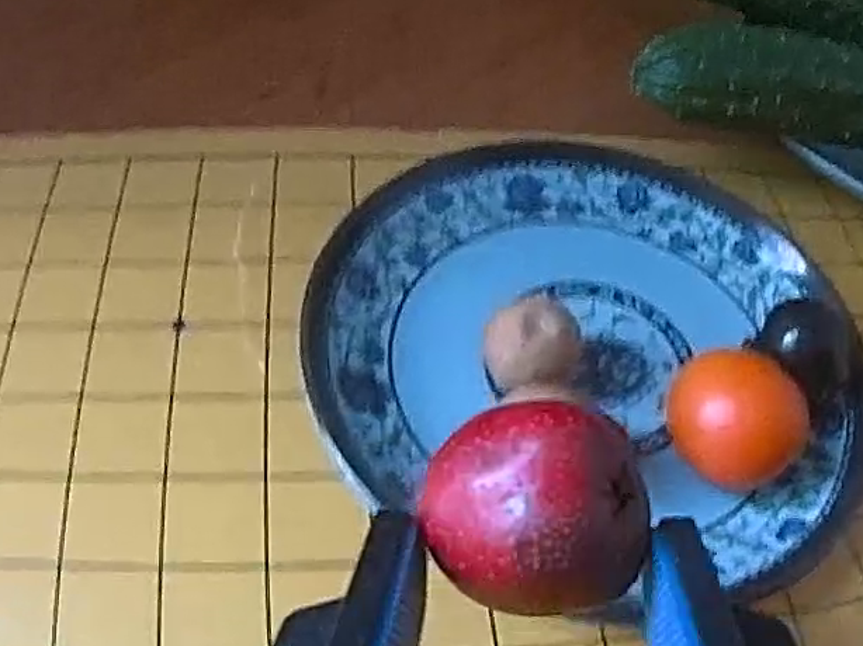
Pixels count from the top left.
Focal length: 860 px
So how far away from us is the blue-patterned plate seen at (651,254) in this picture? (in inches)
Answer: ~9.8 inches
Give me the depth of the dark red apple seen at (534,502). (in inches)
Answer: ~4.2 inches
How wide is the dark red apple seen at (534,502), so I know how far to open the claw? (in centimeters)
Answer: ~3.1 centimeters
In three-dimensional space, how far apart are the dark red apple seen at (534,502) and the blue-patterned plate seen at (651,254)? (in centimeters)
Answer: ~15.3 centimeters
